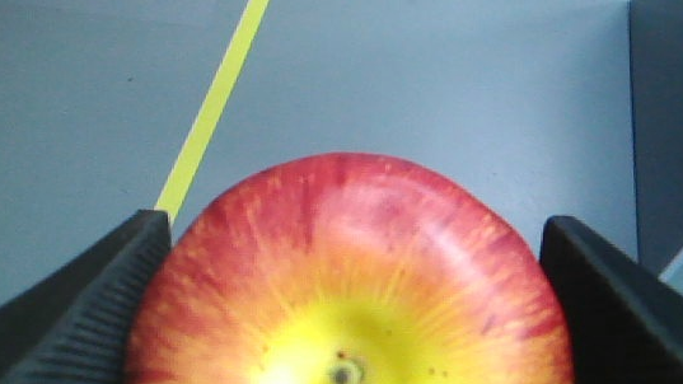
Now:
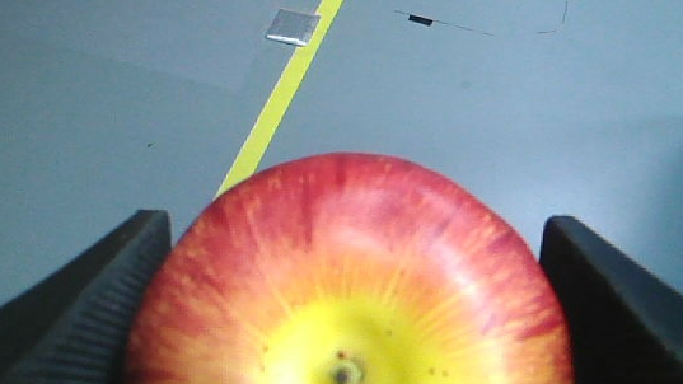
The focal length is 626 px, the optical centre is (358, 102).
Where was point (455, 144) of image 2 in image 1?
[408, 49]
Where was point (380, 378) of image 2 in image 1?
moved
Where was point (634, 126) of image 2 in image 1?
[558, 18]
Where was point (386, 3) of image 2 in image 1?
out of view
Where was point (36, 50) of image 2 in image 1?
[6, 12]
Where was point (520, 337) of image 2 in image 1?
moved
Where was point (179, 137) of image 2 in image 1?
[157, 71]
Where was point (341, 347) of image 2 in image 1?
moved
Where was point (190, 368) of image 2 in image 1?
moved
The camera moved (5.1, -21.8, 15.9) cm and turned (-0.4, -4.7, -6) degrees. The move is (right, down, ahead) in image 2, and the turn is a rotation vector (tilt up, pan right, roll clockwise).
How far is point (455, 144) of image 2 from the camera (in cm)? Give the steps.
Same point in image 1: (408, 49)
Lens distortion: small
Without the rotation = (408, 49) rotated by (0.4, 4.7, 6) degrees = (466, 52)
Disparity in y = 52 − 144 = -92 px
Pixels from centre = 52 − 102 = -50 px
Depth = (focal length × move down − pixels from centre × move ahead) / disparity = (626 × (-21.8) − (-50) × 15.9) / (-92) = (-13646.8 − (-795)) / (-92) = -12851.8 / (-92) = 139.7 cm
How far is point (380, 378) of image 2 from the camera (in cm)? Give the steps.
Same point in image 1: it moved, so can't triangulate
Estimated depth ≈ 9.3 cm
